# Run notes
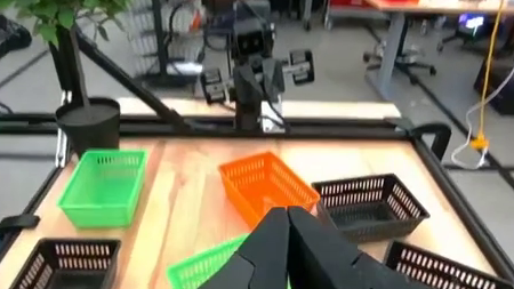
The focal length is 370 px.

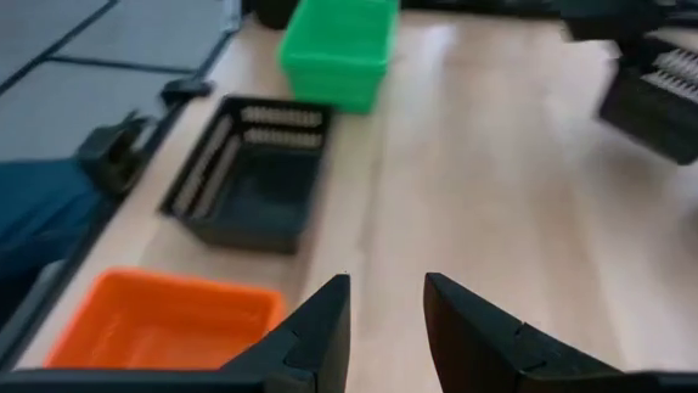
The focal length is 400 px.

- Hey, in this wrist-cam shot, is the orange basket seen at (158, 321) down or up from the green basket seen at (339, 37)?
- Down.
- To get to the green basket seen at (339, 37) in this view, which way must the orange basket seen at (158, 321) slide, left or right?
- Right.
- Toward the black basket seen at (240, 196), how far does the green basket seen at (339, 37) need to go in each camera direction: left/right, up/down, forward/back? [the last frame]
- Left 9.0 cm, down 21.4 cm, back 13.8 cm.
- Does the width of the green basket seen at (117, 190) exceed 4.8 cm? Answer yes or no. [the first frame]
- Yes.
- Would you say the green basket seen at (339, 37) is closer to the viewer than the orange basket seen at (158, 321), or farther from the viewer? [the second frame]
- Farther.
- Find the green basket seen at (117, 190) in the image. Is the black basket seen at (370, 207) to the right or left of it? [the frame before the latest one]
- Right.
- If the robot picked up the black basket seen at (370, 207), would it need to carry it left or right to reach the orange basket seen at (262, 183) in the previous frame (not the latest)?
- Left.
